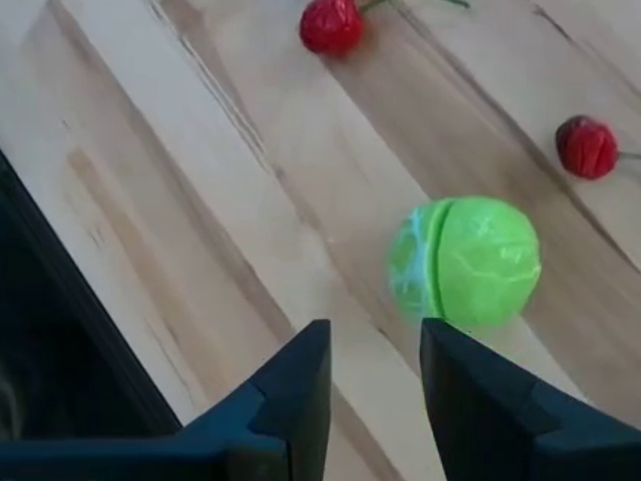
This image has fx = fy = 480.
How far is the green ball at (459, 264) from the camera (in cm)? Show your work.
Real span ≈ 5.0 cm
Edge pixels: (389, 264), (540, 264)
Span in pixels = 540 − 389 = 151 px
Depth = focal length × real span ÷ span in pixels = 480 × 5.0 ÷ 151 = 15.9 cm
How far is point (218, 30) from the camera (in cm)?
22.4
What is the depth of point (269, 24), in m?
0.214
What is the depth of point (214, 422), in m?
0.062
